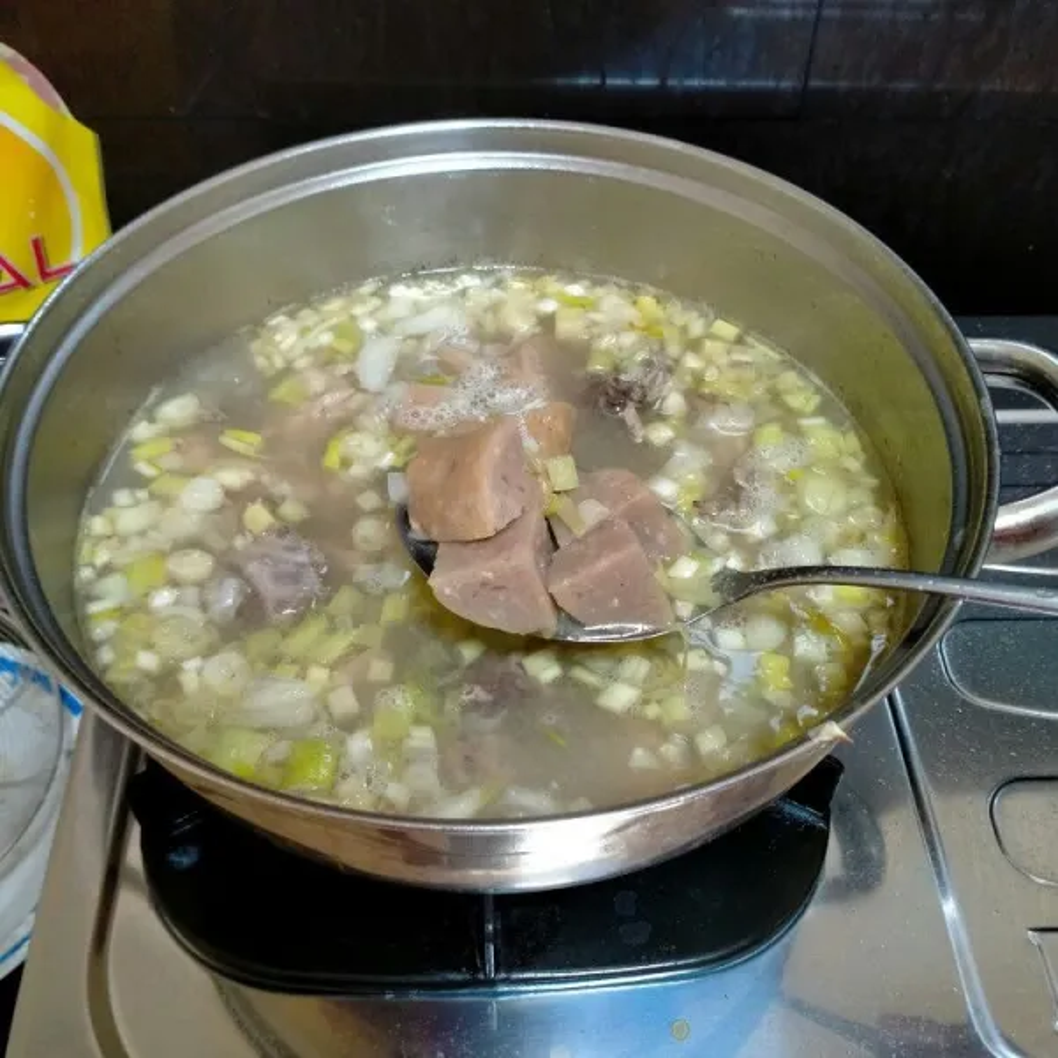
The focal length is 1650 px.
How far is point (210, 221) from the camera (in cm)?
48.7
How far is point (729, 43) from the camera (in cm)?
55.2
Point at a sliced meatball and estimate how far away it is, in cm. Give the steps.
Location: (632, 512)
Edges: (581, 480), (686, 547)
Size in the image = √((686 − 581)² + (547 − 480)²) = 125 px
True size ≈ 3.5 cm
Depth = focal length × true size / size in the image = 1650 × 3.5 / 125 = 46.2 cm
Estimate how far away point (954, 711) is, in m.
0.461
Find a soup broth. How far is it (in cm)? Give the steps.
Location: (358, 630)
Edges: (76, 573), (901, 531)
Size in the image = √((901 − 76)² + (573 − 531)²) = 826 px
True size ≈ 23.9 cm
Depth = focal length × true size / size in the image = 1650 × 23.9 / 826 = 47.7 cm
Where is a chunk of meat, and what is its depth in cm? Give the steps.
Location: (499, 579)
Edges: (431, 584), (545, 573)
Size in the image = √((545 − 431)² + (584 − 573)²) = 115 px
True size ≈ 3.0 cm
Depth = focal length × true size / size in the image = 1650 × 3.0 / 115 = 43.0 cm
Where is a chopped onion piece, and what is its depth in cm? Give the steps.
Location: (277, 704)
Edges: (231, 713), (316, 699)
Size in the image = √((316 − 231)² + (713 − 699)²) = 86 px
True size ≈ 2.3 cm
Depth = focal length × true size / size in the image = 1650 × 2.3 / 86 = 44.1 cm
